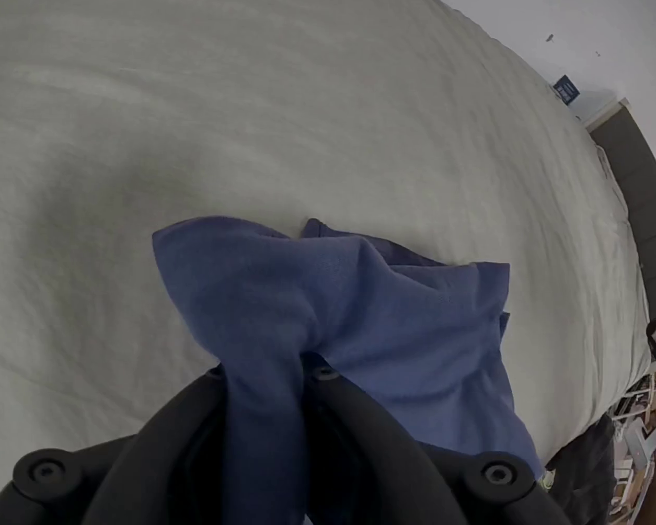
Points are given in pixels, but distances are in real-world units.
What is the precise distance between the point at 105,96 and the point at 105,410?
17.3 cm

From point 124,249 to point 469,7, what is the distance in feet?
4.033

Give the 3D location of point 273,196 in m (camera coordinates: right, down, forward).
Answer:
(-0.030, -0.036, 0.160)

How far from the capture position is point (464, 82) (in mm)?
352

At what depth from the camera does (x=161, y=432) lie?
5.7 cm

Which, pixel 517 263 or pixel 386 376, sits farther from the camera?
pixel 517 263

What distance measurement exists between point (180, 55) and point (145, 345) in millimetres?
187

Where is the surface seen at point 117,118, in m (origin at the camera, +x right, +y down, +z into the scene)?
(-0.116, -0.080, 0.124)

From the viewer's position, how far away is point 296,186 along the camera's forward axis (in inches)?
6.64

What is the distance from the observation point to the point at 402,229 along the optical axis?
0.660 ft

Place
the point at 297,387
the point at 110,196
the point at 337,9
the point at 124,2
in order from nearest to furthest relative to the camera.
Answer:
1. the point at 297,387
2. the point at 110,196
3. the point at 124,2
4. the point at 337,9

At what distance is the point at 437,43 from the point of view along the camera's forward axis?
37.1 centimetres

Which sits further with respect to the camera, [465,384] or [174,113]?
[465,384]

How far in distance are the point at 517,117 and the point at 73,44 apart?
62.2 centimetres

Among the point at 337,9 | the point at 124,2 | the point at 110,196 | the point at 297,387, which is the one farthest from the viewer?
the point at 337,9

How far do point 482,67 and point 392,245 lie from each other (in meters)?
0.509

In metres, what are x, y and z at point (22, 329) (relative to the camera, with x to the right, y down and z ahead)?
(-0.132, 0.037, 0.082)

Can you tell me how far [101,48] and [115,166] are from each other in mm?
105

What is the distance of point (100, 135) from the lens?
118 mm

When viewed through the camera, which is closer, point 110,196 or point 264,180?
point 110,196

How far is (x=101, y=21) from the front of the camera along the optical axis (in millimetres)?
125

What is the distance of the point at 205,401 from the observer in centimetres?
7.4

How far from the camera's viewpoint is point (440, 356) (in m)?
0.186
